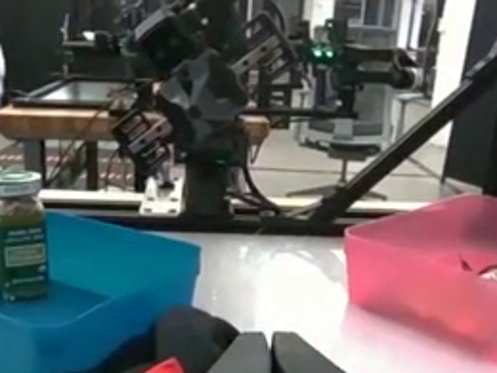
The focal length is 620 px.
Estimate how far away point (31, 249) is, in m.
0.546
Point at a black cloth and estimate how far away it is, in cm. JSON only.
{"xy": [188, 337], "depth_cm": 35.1}
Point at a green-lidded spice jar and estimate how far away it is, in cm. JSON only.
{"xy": [18, 215], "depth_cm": 53.1}
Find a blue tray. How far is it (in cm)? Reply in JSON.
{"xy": [125, 272], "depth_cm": 55.7}
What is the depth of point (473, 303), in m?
0.484
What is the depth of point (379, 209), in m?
0.818
